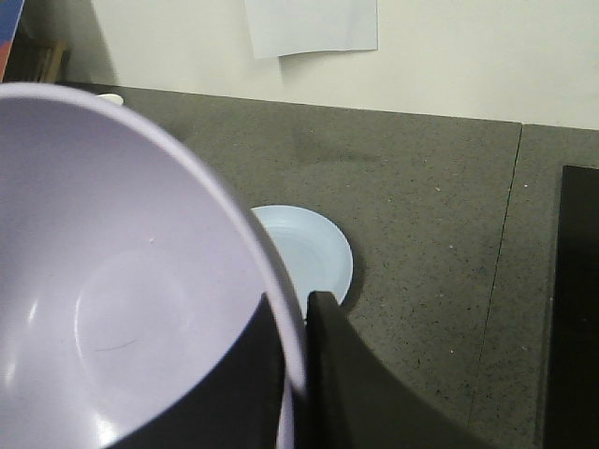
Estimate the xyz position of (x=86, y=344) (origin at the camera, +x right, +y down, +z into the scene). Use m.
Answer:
(-0.072, 0.047, 0.161)

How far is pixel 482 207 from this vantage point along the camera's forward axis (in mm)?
622

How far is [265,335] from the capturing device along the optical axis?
0.09 meters

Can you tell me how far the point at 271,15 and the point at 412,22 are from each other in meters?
0.22

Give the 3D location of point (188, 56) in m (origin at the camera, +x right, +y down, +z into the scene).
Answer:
(-0.220, -0.311, 0.948)

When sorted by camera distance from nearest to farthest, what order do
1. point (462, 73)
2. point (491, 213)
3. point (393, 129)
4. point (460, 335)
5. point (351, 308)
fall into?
1. point (460, 335)
2. point (351, 308)
3. point (491, 213)
4. point (462, 73)
5. point (393, 129)

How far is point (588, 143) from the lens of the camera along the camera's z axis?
2.254 feet

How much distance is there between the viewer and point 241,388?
7.4 centimetres

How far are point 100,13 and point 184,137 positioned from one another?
353 millimetres

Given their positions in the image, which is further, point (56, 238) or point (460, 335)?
point (460, 335)

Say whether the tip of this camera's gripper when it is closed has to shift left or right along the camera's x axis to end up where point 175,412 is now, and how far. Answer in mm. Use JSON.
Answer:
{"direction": "left", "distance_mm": 17}

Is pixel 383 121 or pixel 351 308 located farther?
pixel 383 121

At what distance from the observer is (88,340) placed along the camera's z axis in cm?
16.1

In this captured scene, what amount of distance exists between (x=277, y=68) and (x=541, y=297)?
1.965ft

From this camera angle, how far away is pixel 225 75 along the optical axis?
3.088 ft

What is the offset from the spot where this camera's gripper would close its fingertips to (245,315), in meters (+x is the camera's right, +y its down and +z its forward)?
(-0.015, 0.002, 0.019)

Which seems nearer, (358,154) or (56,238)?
(56,238)

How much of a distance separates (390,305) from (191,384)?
0.41m

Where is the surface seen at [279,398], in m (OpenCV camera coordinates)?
(-0.003, 0.030, 0.074)

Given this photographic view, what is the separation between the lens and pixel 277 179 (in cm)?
73.6

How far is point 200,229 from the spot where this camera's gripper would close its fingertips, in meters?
0.04

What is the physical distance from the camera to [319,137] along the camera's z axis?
808mm

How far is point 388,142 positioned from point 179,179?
0.66 metres

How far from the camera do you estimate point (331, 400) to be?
7.3 cm

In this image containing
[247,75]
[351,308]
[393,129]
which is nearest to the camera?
[351,308]

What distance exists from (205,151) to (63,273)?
68.1cm

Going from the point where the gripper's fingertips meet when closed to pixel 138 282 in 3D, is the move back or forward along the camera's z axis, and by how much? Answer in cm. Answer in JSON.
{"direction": "forward", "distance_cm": 3.9}
